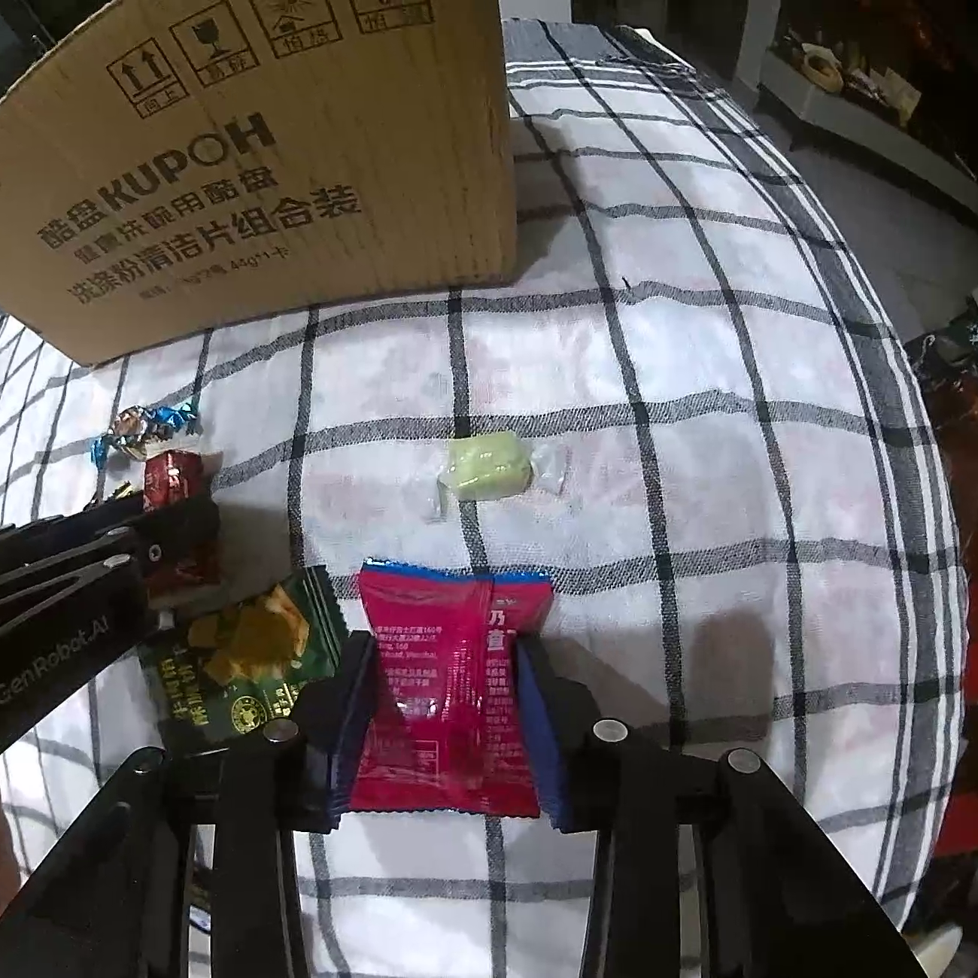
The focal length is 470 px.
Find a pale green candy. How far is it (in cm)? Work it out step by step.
Position in the image: (489, 466)
Opposite edges: (444, 472), (530, 461)
Apparent size = √((530 - 444)² + (472 - 461)²) = 87 px
Physical size ≈ 2.7 cm
Distance from the camera = focal length · physical size / apparent size = 470 · 2.7 / 87 = 14.6 cm
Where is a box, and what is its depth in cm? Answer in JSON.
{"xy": [196, 164], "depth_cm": 9.1}
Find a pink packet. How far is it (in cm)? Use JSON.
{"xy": [443, 738], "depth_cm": 11.3}
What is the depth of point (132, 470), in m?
0.17
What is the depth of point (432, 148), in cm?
9.7
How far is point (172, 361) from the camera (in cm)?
18.5
